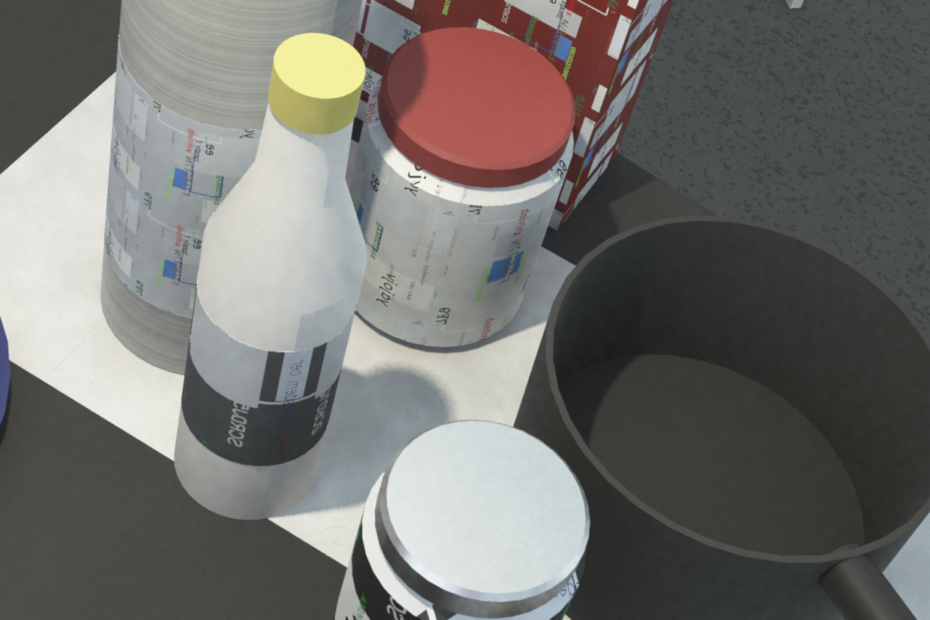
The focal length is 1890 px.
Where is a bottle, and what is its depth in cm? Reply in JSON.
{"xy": [276, 295], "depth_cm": 66.5}
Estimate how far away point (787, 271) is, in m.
0.817
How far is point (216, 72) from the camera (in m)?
0.674
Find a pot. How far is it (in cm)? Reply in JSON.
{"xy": [734, 425], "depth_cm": 85.0}
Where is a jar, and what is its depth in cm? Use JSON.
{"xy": [468, 531], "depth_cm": 62.0}
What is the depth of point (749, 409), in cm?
85.8
